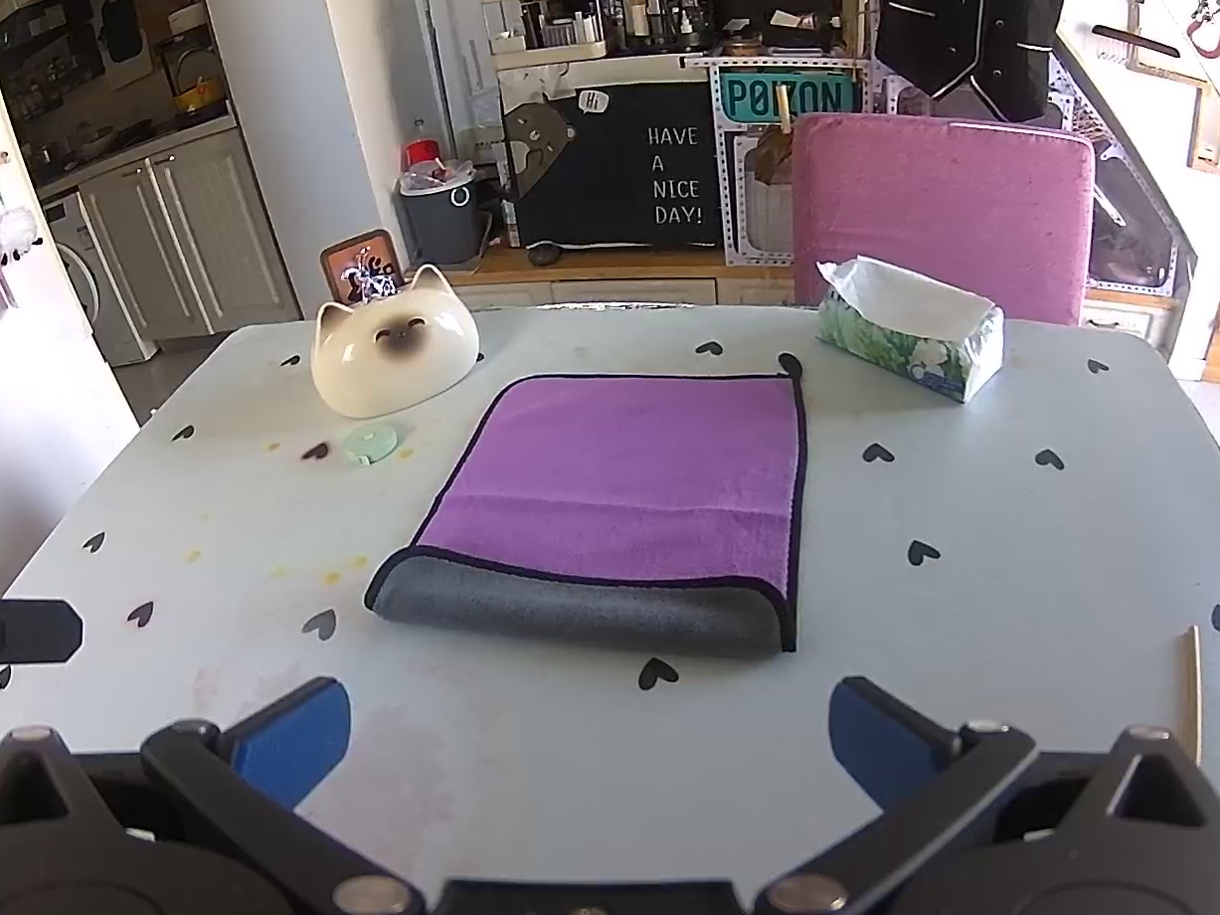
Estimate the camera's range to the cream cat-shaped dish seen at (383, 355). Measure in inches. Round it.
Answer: 27 in
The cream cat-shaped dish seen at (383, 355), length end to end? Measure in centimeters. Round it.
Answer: 17 cm
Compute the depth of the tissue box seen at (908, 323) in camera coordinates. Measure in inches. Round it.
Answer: 24 in
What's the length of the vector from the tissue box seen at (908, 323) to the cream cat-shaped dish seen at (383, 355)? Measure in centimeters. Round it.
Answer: 49 cm
